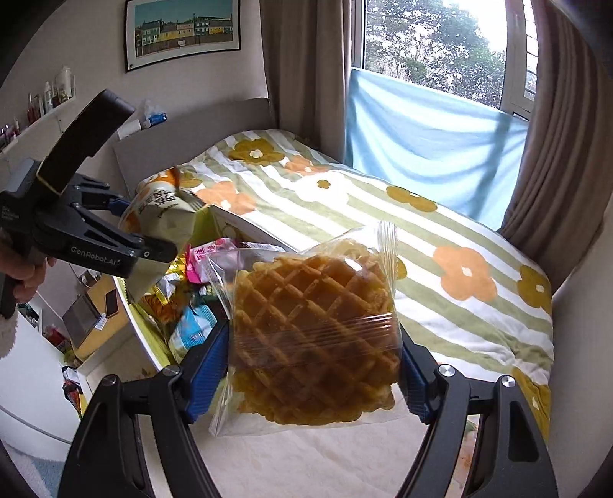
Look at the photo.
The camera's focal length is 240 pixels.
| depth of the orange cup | no orange cup in view |
